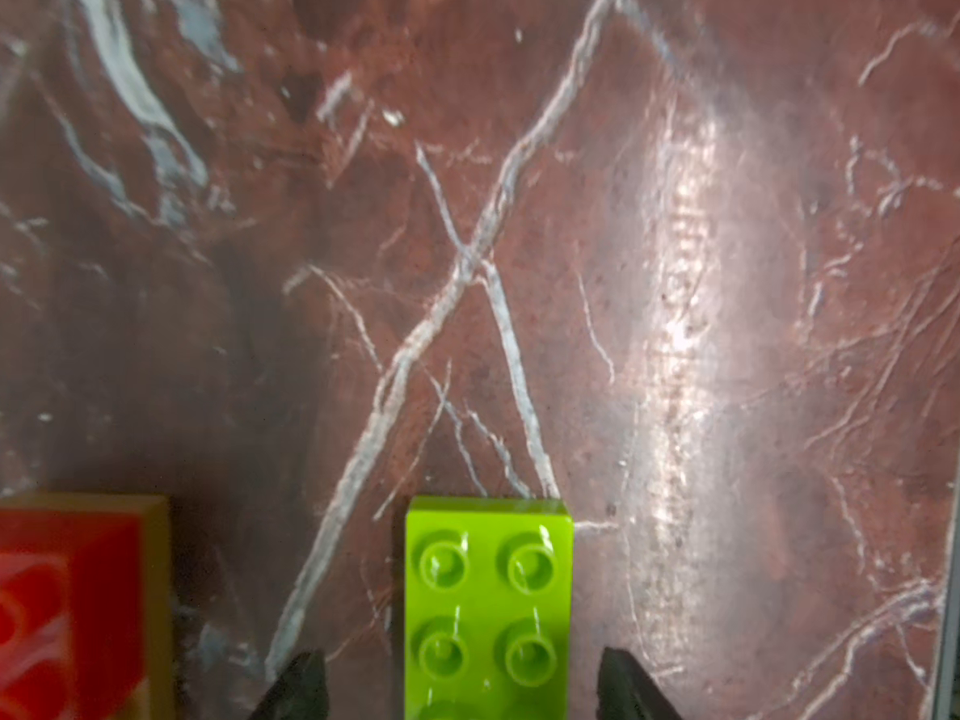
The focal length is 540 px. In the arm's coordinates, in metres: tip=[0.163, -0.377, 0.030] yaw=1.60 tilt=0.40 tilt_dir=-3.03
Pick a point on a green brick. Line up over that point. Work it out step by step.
Green brick: at (486, 599)
Where the gripper would land: (460, 650)
Offset right in the image: about 0.004 m
Offset up in the image: about 0.009 m
Image right, in the arm's axes = (cos(yaw), sin(yaw)) = (cos(1.60), sin(1.60)) = (-0.029, 1.000)
Image up, in the arm's axes = (-sin(yaw), cos(yaw)) = (-1.000, -0.029)
Move = offset right * image right + offset up * image up = 0.004 * (-0.029, 1.000) + 0.009 * (-1.000, -0.029) = (-0.009, 0.004) m
Goal = tip + move = (0.163, -0.377) + (-0.009, 0.004) = (0.154, -0.373) m
Distance to move = sqrt((-0.009)^2 + 0.004^2) = 0.010 m
Lined up before the move (within 0.02 m)? 0.010 < 0.02, so yes
